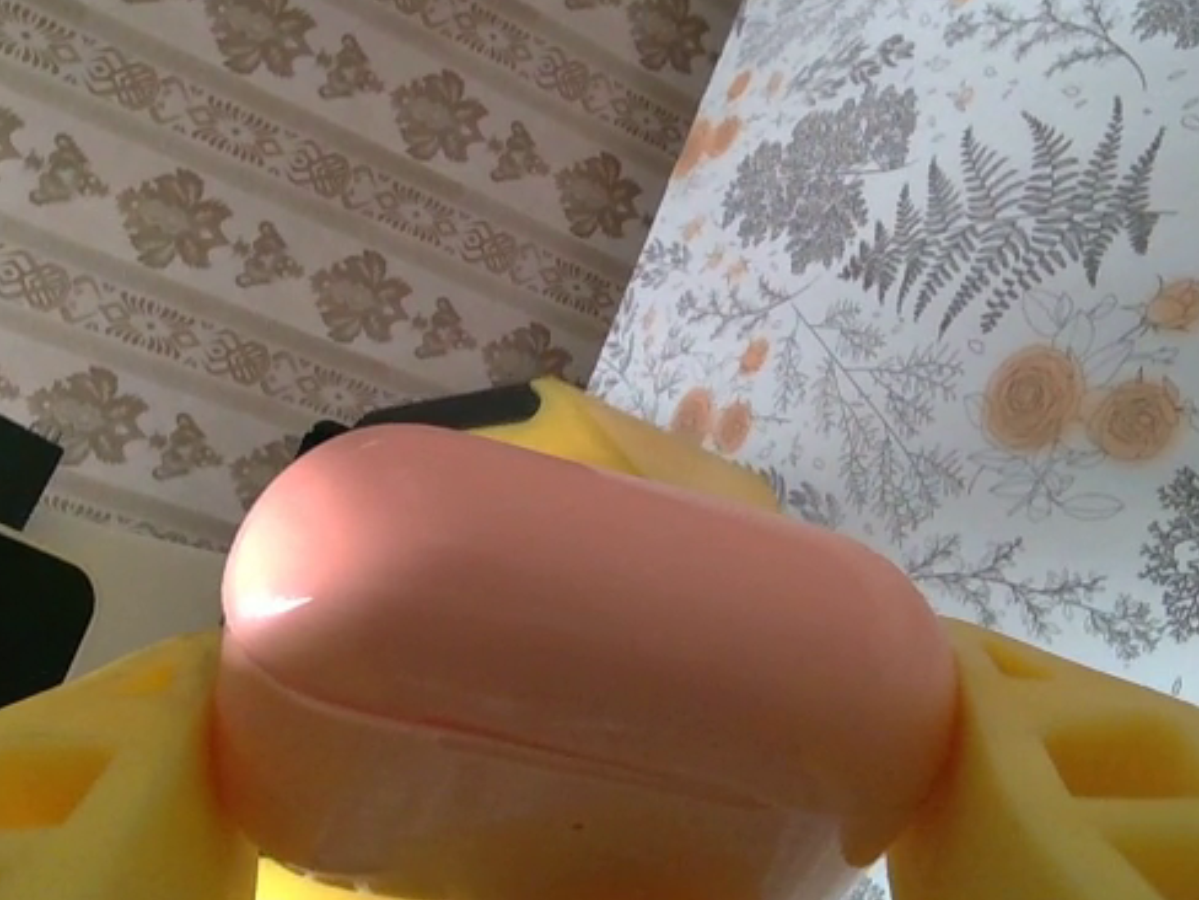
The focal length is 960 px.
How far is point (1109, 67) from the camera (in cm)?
36.9
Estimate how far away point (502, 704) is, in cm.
6.5
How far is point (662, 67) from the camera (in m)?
0.753
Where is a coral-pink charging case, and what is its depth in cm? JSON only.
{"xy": [527, 679], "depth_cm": 6.5}
